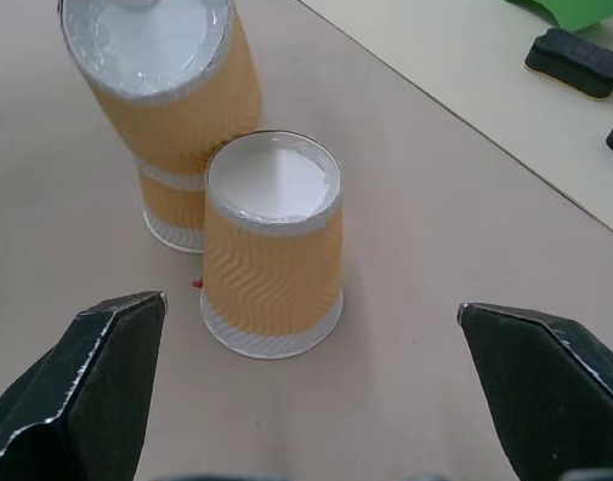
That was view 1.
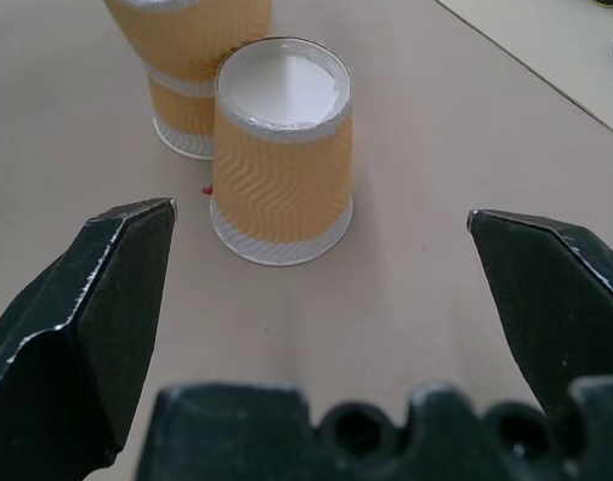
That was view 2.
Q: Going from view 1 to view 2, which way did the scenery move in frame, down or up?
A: up
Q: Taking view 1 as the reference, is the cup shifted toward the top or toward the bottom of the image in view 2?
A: toward the top
